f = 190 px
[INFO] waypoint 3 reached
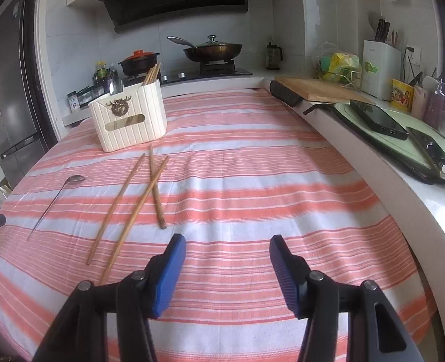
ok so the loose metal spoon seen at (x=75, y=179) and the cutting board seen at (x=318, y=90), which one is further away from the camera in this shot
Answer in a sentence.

When the loose metal spoon seen at (x=75, y=179) and the cutting board seen at (x=318, y=90) are compared by camera distance, the farther is the cutting board.

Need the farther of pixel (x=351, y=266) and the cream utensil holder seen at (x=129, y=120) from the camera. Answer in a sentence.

Of pixel (x=351, y=266) and the cream utensil holder seen at (x=129, y=120), the camera is farther from the cream utensil holder seen at (x=129, y=120).

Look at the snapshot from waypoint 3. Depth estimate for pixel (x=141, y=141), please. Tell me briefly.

Looking through the camera, pixel (x=141, y=141) is about 0.398 meters away.

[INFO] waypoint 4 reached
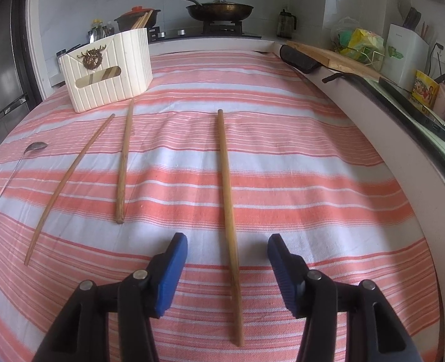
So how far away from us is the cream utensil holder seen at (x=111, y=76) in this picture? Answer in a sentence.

The depth at the cream utensil holder seen at (x=111, y=76) is 0.254 meters.

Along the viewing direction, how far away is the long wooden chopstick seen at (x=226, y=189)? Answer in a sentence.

The distance from the camera to the long wooden chopstick seen at (x=226, y=189) is 0.151 meters.

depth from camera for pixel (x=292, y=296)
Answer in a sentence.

Seen from the camera, pixel (x=292, y=296) lies at a depth of 0.066 meters.

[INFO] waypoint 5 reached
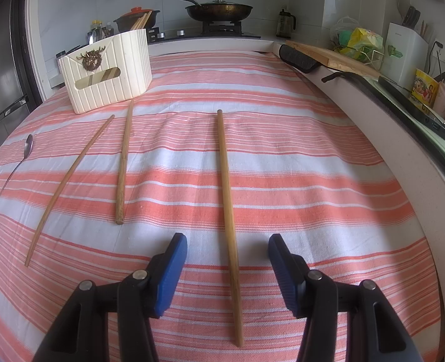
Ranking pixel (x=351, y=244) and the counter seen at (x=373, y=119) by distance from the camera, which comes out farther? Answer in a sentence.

Measured from the camera, the farther of pixel (x=351, y=244) and the counter seen at (x=373, y=119) is the counter seen at (x=373, y=119).

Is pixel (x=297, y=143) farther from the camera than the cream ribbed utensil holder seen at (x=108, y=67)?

no

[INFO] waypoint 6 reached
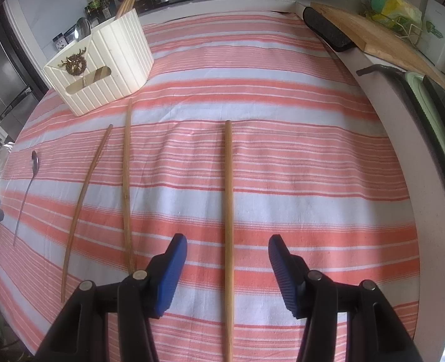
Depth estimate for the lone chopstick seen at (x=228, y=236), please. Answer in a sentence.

Relative to the camera, the lone chopstick seen at (x=228, y=236) sits at a depth of 0.146 meters.

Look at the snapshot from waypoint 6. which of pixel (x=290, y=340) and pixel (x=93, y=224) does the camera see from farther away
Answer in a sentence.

Ranking pixel (x=290, y=340) and pixel (x=93, y=224) by depth, the farther comes out as pixel (x=93, y=224).

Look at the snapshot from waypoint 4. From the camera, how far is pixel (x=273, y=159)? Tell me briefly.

The distance between the lens and pixel (x=273, y=159) is 0.178 meters.

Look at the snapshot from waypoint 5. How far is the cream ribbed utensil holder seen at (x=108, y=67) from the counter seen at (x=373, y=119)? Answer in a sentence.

The counter seen at (x=373, y=119) lies at a distance from the cream ribbed utensil holder seen at (x=108, y=67) of about 0.400 meters.

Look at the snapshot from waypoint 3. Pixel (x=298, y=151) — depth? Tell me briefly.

From the lens, pixel (x=298, y=151) is about 0.313 meters away.

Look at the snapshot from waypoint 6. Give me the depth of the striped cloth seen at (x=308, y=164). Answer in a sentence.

Seen from the camera, the striped cloth seen at (x=308, y=164) lies at a depth of 0.166 meters.

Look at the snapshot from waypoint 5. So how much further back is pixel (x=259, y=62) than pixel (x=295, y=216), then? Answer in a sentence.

Pixel (x=259, y=62) is more remote from the camera than pixel (x=295, y=216) by 0.326 meters.

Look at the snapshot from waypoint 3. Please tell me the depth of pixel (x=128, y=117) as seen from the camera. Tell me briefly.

From the lens, pixel (x=128, y=117) is about 0.358 meters away.

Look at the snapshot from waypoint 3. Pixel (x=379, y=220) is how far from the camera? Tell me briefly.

Measured from the camera, pixel (x=379, y=220) is 0.177 meters away.

